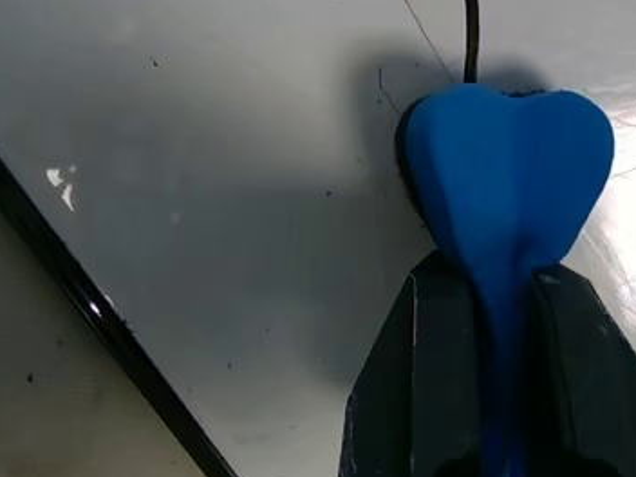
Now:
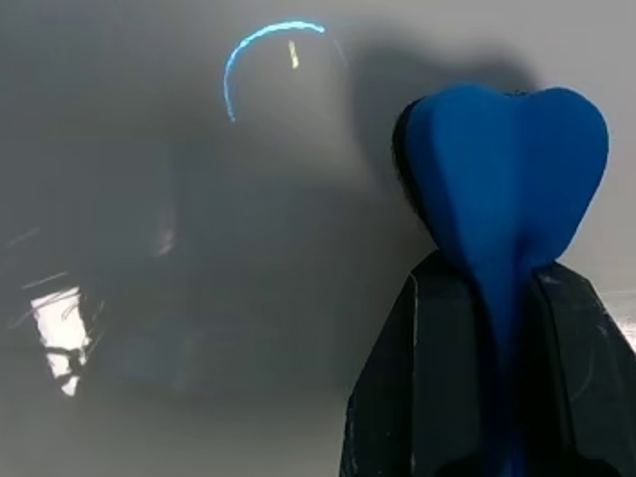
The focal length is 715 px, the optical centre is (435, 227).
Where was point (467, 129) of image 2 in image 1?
moved
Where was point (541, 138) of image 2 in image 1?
moved
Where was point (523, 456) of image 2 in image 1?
on the gripper
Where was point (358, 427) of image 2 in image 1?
on the gripper
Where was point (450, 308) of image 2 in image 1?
on the gripper
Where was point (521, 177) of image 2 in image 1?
moved
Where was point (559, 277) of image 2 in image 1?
on the gripper
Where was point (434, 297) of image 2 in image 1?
on the gripper
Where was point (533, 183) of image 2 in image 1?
moved
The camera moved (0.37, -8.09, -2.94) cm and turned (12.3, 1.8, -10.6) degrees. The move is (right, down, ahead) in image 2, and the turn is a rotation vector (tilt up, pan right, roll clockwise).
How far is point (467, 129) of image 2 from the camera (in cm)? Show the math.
Same point in image 1: it moved, so can't triangulate
Depth ≈ 10.9 cm
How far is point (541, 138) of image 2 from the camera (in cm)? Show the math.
Same point in image 1: it moved, so can't triangulate
Depth ≈ 11.2 cm
